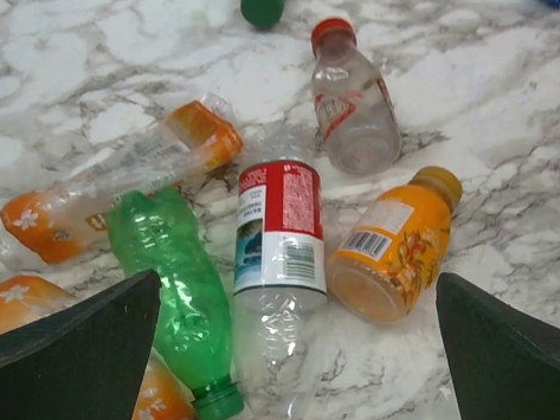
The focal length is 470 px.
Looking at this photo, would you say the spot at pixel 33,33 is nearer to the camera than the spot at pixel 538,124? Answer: no
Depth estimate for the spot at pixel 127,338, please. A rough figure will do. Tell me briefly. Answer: Somewhere near 0.13 metres.
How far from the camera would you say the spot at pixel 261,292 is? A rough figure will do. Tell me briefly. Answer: The depth is 0.29 metres.
